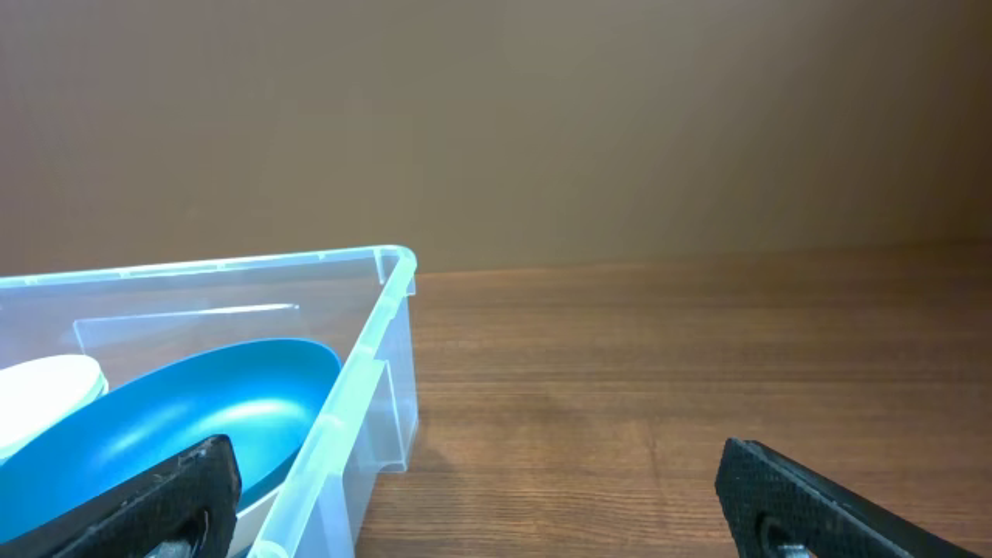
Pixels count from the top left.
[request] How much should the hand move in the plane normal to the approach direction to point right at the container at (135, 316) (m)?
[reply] Move 0.285m left and 0.122m down.
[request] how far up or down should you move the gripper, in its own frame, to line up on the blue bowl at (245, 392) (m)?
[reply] Shift 0.162m down.
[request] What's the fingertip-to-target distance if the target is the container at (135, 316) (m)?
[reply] About 0.413m from the container at (135, 316).
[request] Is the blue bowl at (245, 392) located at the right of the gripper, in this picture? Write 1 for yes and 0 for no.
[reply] 0
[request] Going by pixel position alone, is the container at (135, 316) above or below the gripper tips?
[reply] The container at (135, 316) appears above the gripper tips in the photo.
